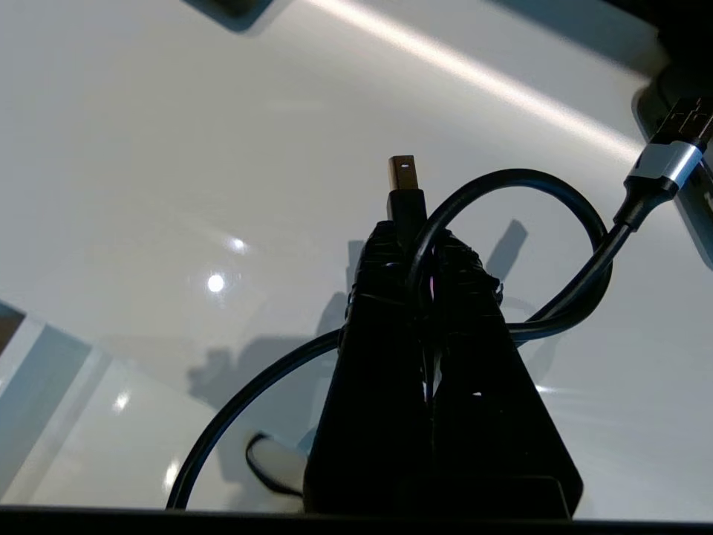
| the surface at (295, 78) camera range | 22.0 cm. |
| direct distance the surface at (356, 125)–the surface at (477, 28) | 8.1 cm. |
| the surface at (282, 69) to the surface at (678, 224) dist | 19.6 cm. |
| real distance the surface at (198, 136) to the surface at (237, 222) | 4.4 cm. |
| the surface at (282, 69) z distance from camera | 22.0 cm. |
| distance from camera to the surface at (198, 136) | 21.0 cm. |
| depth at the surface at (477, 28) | 23.2 cm. |
